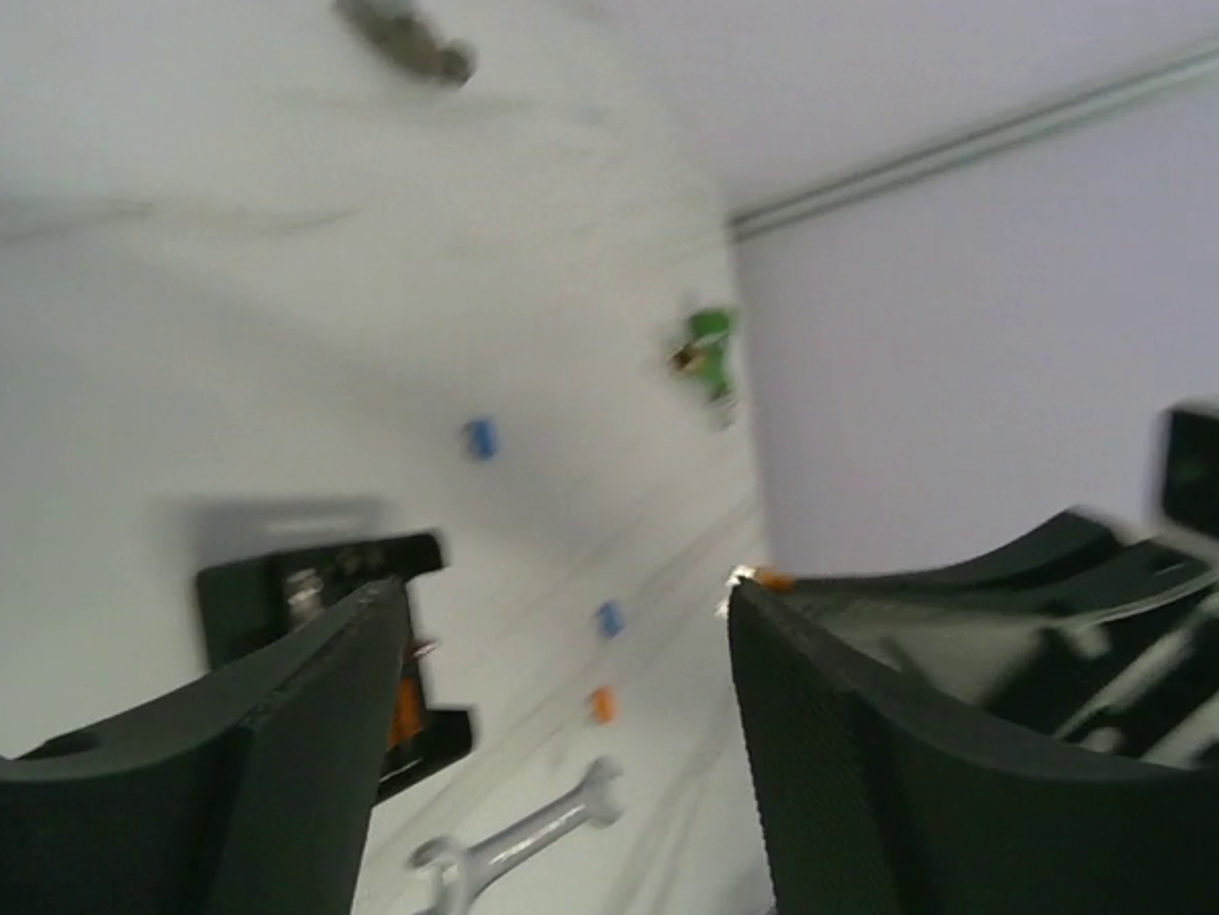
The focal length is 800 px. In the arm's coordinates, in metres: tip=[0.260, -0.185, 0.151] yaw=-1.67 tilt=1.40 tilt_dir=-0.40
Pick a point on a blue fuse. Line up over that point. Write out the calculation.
Blue fuse: pixel (609, 617)
Spot straight below the gripper: (88, 651)
Gap right in the picture ≈ 0.299 m
Gap up in the picture ≈ 0.061 m
Picture right, in the arm's axes = (cos(yaw), sin(yaw)) = (cos(-1.67), sin(-1.67)) = (-0.099, -0.995)
Picture up, in the arm's axes = (-sin(yaw), cos(yaw)) = (0.995, -0.099)
Move = gap right × picture right + gap up × picture up = 0.299 × (-0.099, -0.995) + 0.061 × (0.995, -0.099) = (0.031, -0.304) m
New position = tip + move = (0.260, -0.185) + (0.031, -0.304) = (0.291, -0.489) m
Distance to move = √(0.031² + (-0.304)²) = 0.306 m
Lined up before moving (within 0.02 m)? 0.306 ≥ 0.02, so no
